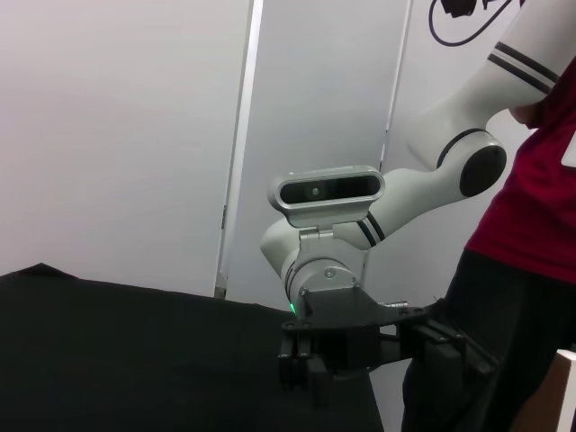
Of the point at x=99, y=83 and the point at x=129, y=365, which lies nearer to the camera? -> The point at x=129, y=365.
What's the camera depth reading for the point at x=172, y=192, in centimetres? -> 90 cm.
Of the two, the point at x=321, y=24 and the point at x=238, y=43, which is closest to the camera? -> The point at x=238, y=43.
At what distance from the camera does the point at x=271, y=327 appear, in centimetres? -> 81 cm.
